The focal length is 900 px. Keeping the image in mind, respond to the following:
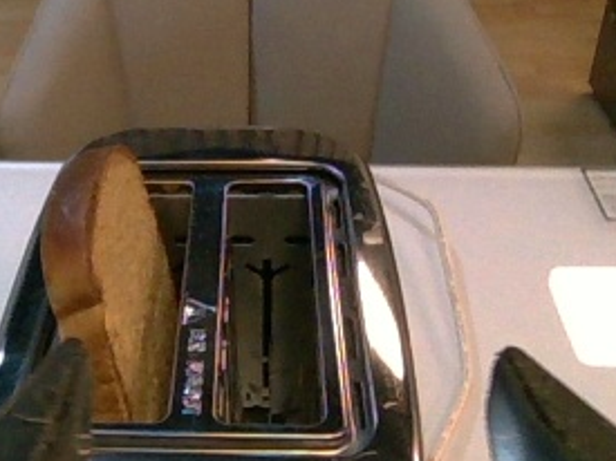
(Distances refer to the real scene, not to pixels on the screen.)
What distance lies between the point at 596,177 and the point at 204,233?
0.49 metres

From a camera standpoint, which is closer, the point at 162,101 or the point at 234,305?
the point at 234,305

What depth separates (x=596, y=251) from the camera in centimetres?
69.4

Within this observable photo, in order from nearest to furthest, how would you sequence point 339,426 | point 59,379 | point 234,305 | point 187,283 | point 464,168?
point 59,379 → point 339,426 → point 187,283 → point 234,305 → point 464,168

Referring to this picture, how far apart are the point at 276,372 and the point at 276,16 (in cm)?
59.9

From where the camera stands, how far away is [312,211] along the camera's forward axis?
0.39m

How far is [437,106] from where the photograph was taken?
2.858ft

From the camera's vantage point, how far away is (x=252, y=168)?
0.42 meters

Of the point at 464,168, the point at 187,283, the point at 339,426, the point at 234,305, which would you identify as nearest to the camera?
the point at 339,426

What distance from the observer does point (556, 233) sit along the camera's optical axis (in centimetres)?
71.0

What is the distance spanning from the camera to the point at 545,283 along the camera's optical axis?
66.1cm

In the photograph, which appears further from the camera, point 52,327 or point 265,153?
point 265,153

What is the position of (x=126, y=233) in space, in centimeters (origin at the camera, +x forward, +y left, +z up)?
(33.9, 7.0, -0.1)

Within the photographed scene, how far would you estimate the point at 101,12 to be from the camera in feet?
2.80

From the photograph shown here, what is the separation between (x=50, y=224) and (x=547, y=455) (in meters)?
0.24

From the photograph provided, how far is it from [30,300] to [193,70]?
0.59 meters

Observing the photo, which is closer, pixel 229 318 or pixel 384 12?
pixel 229 318

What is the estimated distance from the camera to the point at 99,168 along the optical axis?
0.33 metres

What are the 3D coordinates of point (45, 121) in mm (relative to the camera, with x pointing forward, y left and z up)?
(814, 246, 102)

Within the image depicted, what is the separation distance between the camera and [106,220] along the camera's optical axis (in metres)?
0.32

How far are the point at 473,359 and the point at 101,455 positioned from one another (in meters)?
0.35

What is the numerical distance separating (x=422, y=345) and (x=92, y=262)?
0.34 meters

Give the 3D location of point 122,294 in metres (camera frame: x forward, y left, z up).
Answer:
(0.322, 0.068, -0.023)
